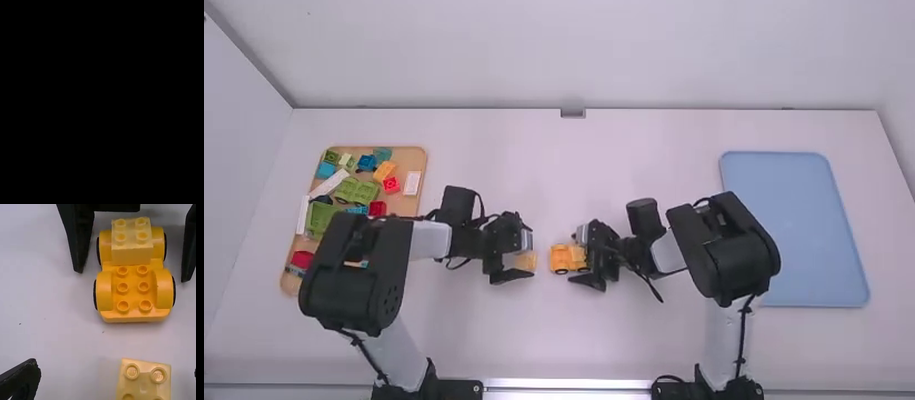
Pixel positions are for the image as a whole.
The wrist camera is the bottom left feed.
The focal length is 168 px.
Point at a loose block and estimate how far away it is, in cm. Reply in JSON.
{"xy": [144, 388], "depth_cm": 10.1}
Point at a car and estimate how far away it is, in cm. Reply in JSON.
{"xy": [133, 295], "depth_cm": 12.9}
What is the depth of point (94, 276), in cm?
16.6
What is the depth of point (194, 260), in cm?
13.5
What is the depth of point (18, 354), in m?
0.14
